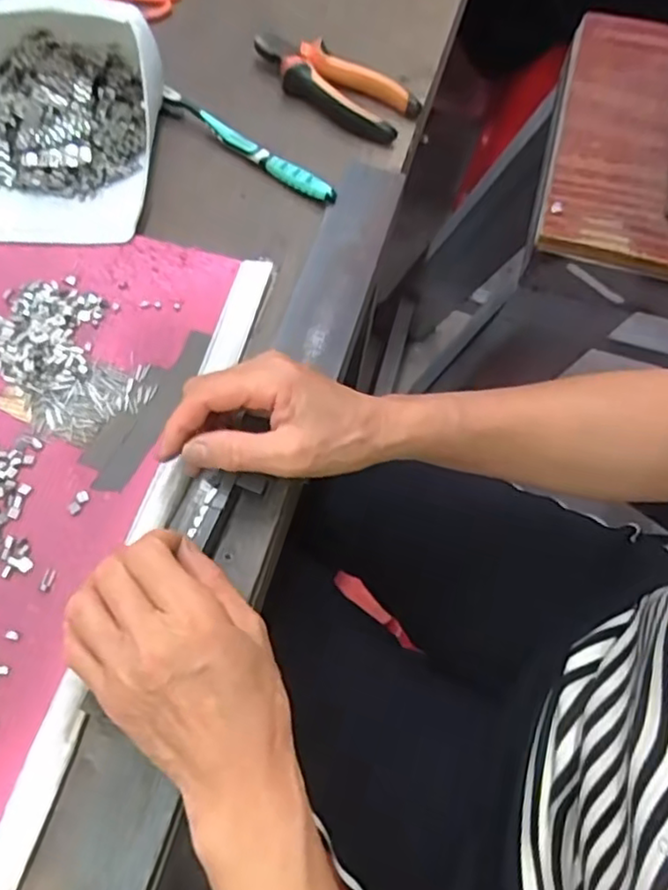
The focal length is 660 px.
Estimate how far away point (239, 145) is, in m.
0.516
